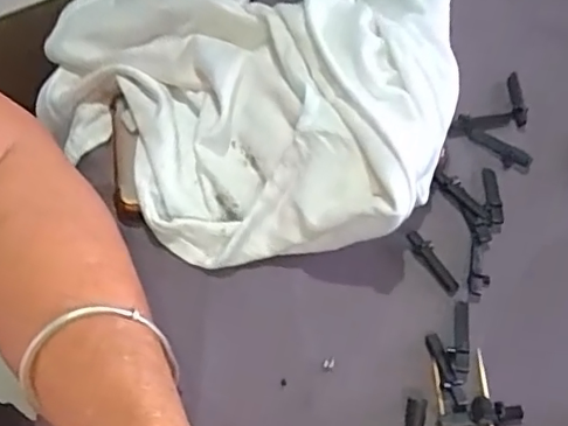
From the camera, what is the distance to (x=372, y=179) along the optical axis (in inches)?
11.29

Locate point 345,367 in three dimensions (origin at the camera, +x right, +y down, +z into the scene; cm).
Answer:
(2.8, 6.9, 28.1)

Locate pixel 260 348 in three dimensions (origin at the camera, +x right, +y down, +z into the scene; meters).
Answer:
(-0.010, 0.062, 0.289)

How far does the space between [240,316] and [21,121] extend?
12.6 centimetres

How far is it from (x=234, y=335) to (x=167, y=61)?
0.15 m

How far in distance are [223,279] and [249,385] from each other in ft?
0.18

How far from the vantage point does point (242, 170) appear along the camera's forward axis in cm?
32.5

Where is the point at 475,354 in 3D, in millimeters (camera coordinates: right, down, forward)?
(86, 64, 280)

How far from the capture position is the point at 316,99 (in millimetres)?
305

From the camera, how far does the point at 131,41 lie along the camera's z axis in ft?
1.22

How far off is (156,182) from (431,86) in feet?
0.45

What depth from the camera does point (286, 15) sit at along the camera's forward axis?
0.34 metres

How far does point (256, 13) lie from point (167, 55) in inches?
1.96

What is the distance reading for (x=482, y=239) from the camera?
0.31 m

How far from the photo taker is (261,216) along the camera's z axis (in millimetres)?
307

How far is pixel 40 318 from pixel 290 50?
167mm

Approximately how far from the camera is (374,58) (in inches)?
12.08

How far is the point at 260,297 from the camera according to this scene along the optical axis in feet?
1.00
